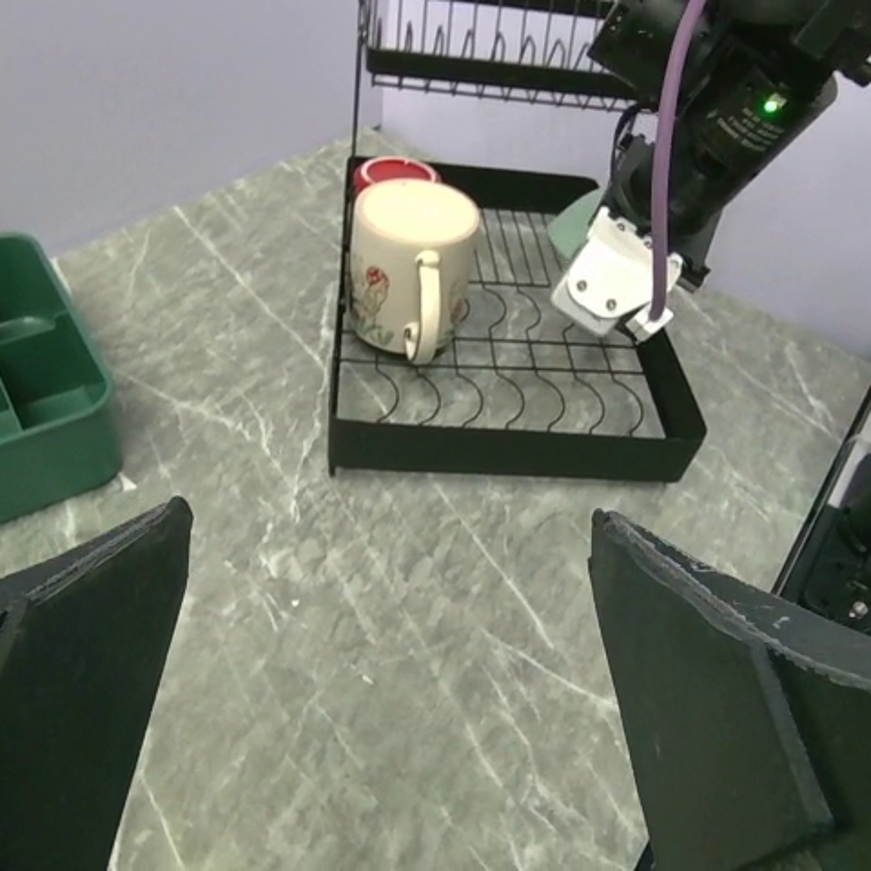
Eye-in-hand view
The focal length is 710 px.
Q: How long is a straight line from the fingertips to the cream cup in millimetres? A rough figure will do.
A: Roughly 430 millimeters.
